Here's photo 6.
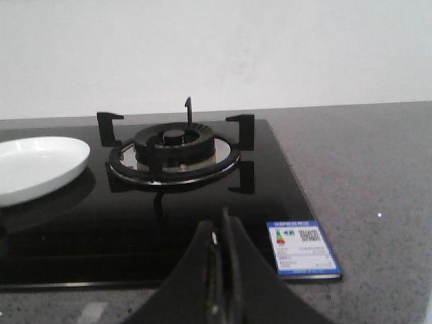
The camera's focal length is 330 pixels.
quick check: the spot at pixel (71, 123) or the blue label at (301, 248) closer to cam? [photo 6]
I'd say the blue label at (301, 248).

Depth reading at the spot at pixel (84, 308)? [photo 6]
Looks like 0.231 m.

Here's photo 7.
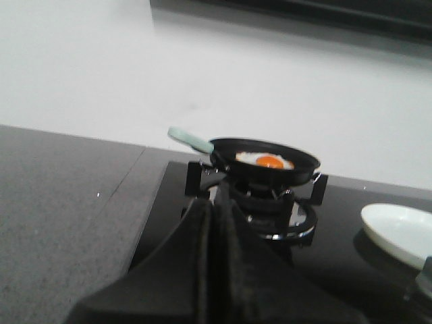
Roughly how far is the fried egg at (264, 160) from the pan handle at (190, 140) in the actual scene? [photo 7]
My estimate is 0.138 m.

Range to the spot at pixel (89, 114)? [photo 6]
Roughly 0.726 m from the viewpoint.

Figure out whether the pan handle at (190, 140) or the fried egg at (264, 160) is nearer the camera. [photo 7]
The pan handle is in front.

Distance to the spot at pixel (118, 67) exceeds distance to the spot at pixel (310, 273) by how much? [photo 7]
Approximately 0.344 m.

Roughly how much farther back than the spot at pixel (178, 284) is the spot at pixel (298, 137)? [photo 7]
My estimate is 0.692 m.

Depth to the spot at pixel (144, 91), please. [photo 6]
The spot at pixel (144, 91) sits about 0.711 m away.

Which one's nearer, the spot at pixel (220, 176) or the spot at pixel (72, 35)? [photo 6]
The spot at pixel (220, 176) is in front.

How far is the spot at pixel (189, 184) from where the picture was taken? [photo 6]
That's 0.389 m.

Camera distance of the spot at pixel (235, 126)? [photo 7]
Looks like 0.745 m.

